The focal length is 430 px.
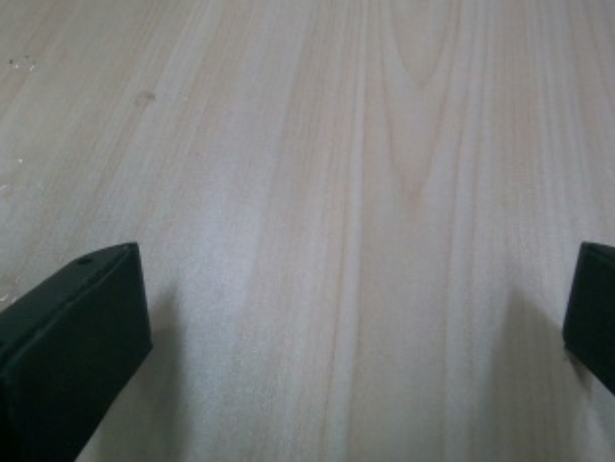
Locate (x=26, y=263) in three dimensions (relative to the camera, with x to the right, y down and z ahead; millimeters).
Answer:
(-68, 8, 105)

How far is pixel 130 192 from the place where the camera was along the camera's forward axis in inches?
4.50

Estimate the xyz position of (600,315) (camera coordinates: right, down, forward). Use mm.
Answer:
(50, 14, 72)

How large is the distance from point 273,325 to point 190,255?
0.089 feet

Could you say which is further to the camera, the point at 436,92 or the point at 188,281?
the point at 436,92

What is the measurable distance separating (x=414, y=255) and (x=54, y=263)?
0.287ft

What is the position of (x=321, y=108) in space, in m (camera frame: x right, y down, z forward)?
(0.004, -0.036, 0.128)

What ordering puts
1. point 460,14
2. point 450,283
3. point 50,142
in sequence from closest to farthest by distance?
1. point 450,283
2. point 50,142
3. point 460,14

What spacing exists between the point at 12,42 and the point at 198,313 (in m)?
0.116

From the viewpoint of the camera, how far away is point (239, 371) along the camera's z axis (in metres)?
0.093

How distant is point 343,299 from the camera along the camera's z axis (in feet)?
0.329

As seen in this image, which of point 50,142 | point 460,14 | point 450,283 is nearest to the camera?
point 450,283

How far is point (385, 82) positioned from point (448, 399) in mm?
92

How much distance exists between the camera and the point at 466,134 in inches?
4.86

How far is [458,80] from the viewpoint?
0.133 meters

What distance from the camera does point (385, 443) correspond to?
8.6 cm

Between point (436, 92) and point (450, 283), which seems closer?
point (450, 283)

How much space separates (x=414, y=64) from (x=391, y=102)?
0.019 meters

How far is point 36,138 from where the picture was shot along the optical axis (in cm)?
12.3

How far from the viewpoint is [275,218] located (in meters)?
0.111

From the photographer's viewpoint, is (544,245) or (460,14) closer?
(544,245)

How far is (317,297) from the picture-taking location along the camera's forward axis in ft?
0.330

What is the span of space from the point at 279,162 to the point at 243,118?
19 millimetres
